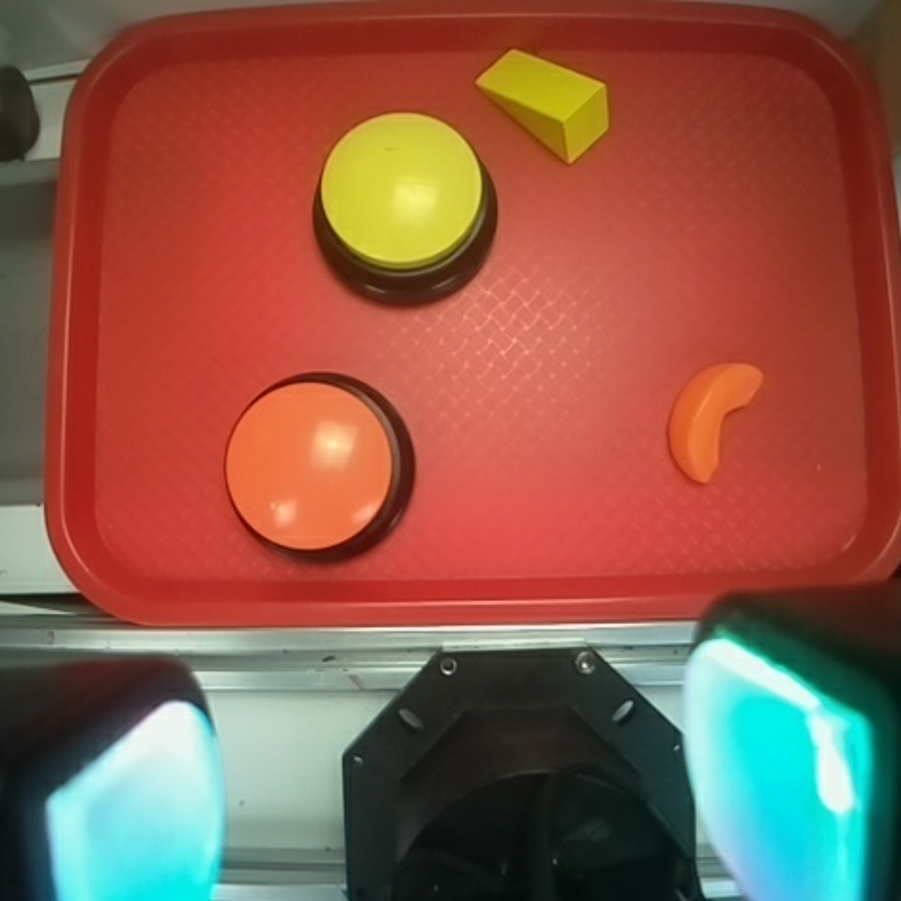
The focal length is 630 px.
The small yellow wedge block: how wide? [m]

0.034

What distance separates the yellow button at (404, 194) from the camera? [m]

0.271

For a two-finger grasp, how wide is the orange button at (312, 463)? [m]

0.078

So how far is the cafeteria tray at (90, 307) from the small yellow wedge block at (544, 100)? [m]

0.241

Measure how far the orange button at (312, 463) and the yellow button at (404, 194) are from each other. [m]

0.123

